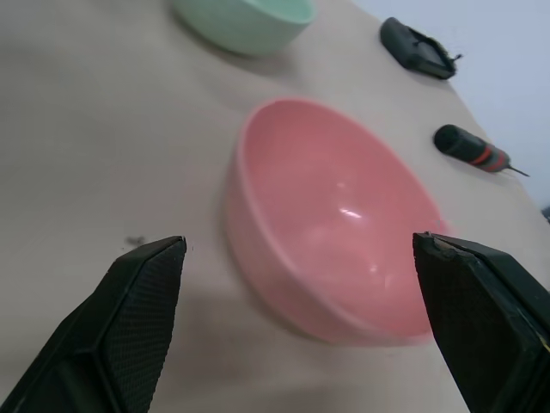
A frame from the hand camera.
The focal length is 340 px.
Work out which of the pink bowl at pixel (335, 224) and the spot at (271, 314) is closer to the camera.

The spot at (271, 314)

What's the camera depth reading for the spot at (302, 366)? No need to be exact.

6 in

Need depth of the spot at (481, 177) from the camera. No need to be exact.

20 in

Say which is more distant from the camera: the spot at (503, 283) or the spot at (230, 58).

The spot at (230, 58)

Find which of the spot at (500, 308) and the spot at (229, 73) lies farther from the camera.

The spot at (229, 73)

